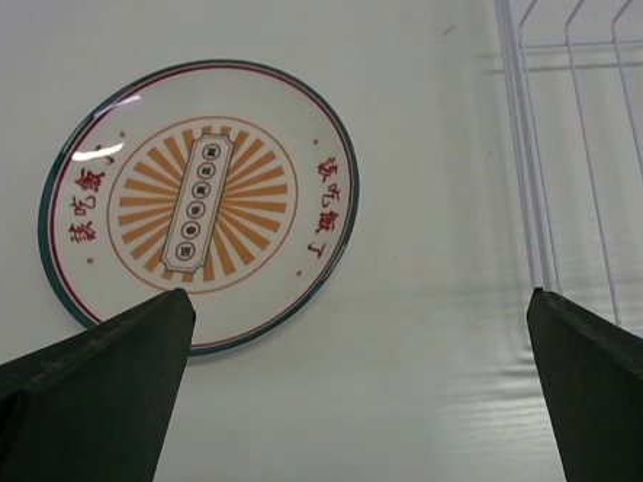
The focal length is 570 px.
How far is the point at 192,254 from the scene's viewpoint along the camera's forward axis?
1.196ft

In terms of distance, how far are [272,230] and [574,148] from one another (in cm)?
20.2

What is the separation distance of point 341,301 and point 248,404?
0.078m

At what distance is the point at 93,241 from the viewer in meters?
0.376

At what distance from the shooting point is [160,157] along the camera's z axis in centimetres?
39.4

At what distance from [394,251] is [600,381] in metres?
0.252

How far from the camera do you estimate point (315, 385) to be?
0.326m

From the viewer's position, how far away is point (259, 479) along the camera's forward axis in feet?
1.025

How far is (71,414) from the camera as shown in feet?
0.317

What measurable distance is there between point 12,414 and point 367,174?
30.4cm

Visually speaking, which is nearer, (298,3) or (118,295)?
(118,295)

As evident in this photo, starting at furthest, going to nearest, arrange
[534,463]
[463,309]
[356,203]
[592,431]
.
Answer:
[356,203] > [463,309] > [534,463] > [592,431]

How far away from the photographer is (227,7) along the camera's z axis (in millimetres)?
440

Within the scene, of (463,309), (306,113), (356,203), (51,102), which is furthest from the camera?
(51,102)

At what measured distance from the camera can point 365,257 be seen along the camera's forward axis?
0.349 m

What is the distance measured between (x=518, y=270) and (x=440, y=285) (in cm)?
4.8

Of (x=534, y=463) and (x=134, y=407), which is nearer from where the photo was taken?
(x=134, y=407)

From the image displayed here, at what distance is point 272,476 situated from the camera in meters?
0.312

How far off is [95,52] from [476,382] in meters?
0.362

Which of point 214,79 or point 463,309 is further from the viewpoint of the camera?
point 214,79

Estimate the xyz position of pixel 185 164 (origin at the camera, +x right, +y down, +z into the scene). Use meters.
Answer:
(-0.090, -0.051, 0.389)

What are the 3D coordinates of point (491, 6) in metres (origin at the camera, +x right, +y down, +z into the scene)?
(0.125, -0.174, 0.406)

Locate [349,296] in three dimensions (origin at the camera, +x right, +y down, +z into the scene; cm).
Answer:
(1.7, 3.3, 34.2)
